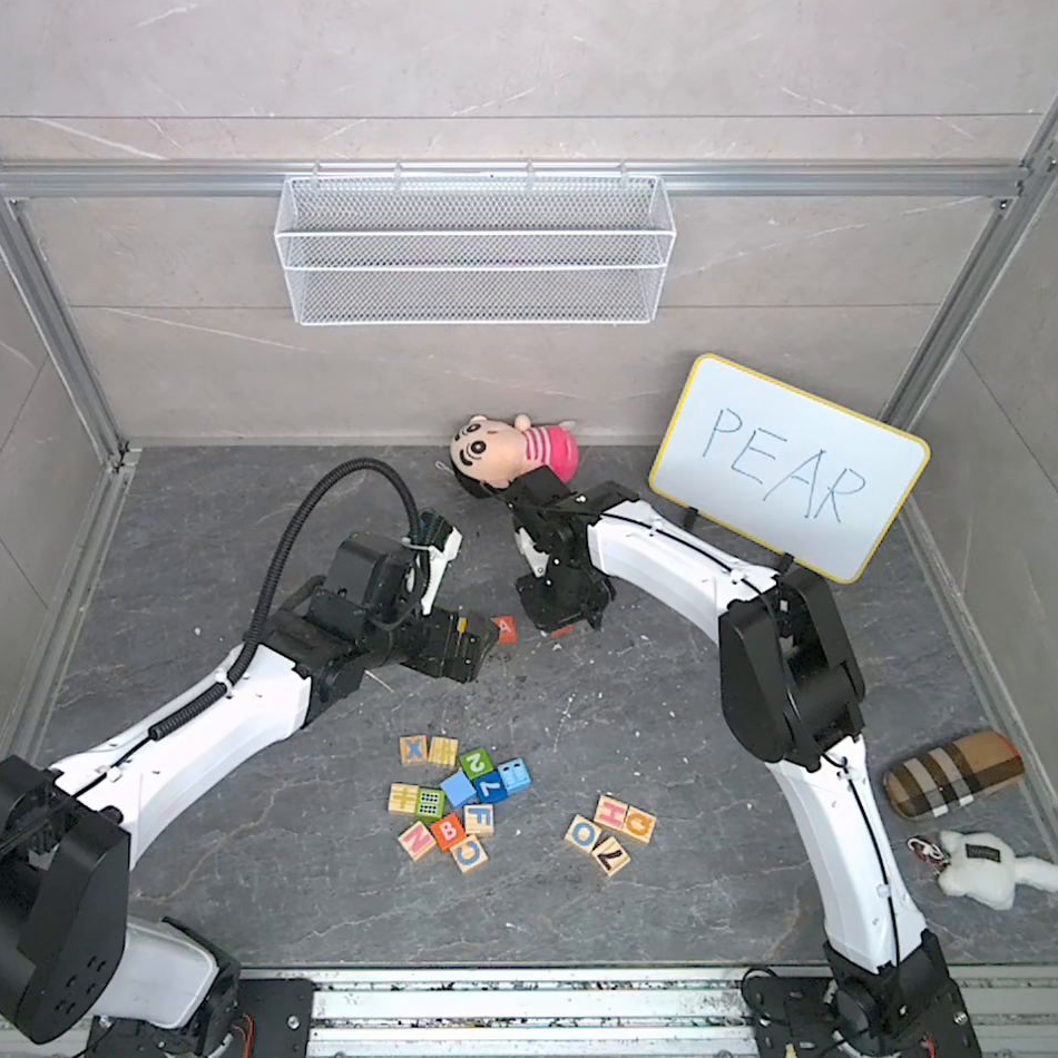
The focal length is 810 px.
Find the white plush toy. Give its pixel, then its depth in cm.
(982, 870), 81.2 cm
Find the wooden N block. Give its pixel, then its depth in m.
(419, 840), 0.849 m
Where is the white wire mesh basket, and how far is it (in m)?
(345, 264), 0.955 m
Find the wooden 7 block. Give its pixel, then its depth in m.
(610, 855), 0.838 m
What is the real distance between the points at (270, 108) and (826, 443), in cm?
76.0
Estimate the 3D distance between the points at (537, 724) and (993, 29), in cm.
88.0
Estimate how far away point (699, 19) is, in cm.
81.9
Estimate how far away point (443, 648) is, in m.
0.754
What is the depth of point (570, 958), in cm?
79.2
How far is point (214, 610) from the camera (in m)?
1.048
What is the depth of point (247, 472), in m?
1.193
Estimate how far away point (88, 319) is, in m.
1.104
